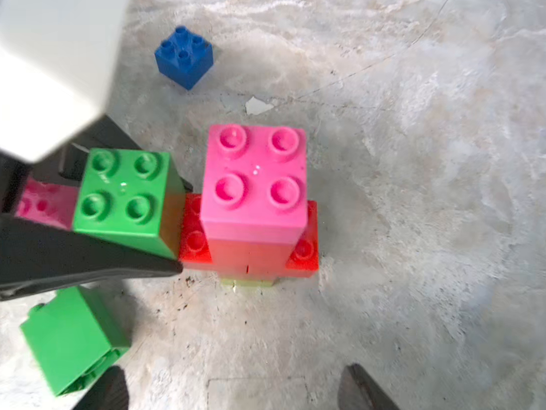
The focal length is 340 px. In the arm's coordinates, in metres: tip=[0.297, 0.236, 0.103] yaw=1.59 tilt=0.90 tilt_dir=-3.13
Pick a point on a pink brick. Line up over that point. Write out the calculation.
Pink brick: pixel (257, 177)
Where the gripper would land: (227, 372)
Offset right in the image ≈ 0.010 m
Offset up in the image ≈ 0.057 m
Image right, in the arm's axes = (cos(yaw), sin(yaw)) = (cos(1.59), sin(1.59)) = (-0.019, 1.000)
Image up, in the arm's axes = (-sin(yaw), cos(yaw)) = (-1.000, -0.019)
Move = offset right · image right + offset up · image up = 0.010 · (-0.019, 1.000) + 0.057 · (-1.000, -0.019) = (-0.057, 0.009) m
Target = tip + move = (0.297, 0.236) + (-0.057, 0.009) = (0.240, 0.245) m
Distance to move = √((-0.057)² + 0.009²) = 0.058 m
Already lined up (within 0.02 m)? 0.058 ≥ 0.02, so no
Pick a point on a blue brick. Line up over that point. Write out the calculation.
Blue brick: pixel (184, 55)
Where the gripper would land: (227, 372)
Offset right in the image ≈ -0.032 m
Offset up in the image ≈ 0.198 m
Image right, in the arm's axes = (cos(yaw), sin(yaw)) = (cos(1.59), sin(1.59)) = (-0.019, 1.000)
Image up, in the arm's axes = (-sin(yaw), cos(yaw)) = (-1.000, -0.019)
Move = offset right · image right + offset up · image up = -0.032 · (-0.019, 1.000) + 0.198 · (-1.000, -0.019) = (-0.197, -0.036) m
Target = tip + move = (0.297, 0.236) + (-0.197, -0.036) = (0.100, 0.200) m
Distance to move = √((-0.197)² + (-0.036)²) = 0.200 m
Already lined up (within 0.02 m)? 0.200 ≥ 0.02, so no
